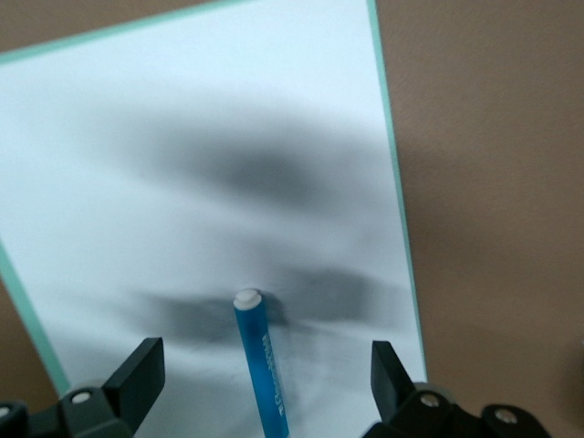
Prompt: If you stretched a string from point x=328, y=276 straight to point x=359, y=78, how long would it be? Use mm.
Response: 103 mm

Prompt: Is point x=328, y=276 nearer than 100 mm to the camera or not?
Response: no

Prompt: does point x=520, y=20 exceed 90 mm in distance from the camera
Response: yes

Prompt: How far does point x=544, y=109 lie from the point of view of this shot? Use mm.
Response: 174 mm

